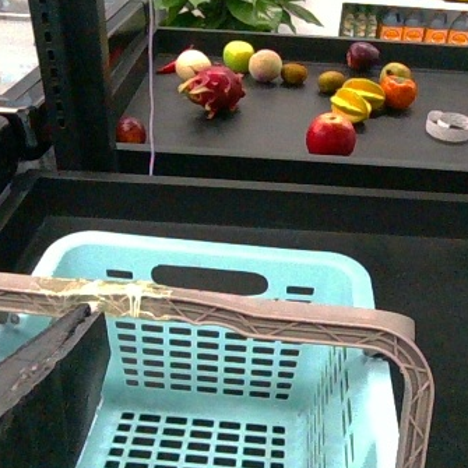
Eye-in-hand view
**Question:** Relative to the TCP, is the handle located at (165, 301) off to the right?
a: No
b: Yes
**Answer:** a

**Question:** Forward gap along the tool axis between gripper tips and the handle located at (165, 301)?
a: 14.3 cm
b: 27.4 cm
c: 52.8 cm
d: 101.5 cm
**Answer:** a

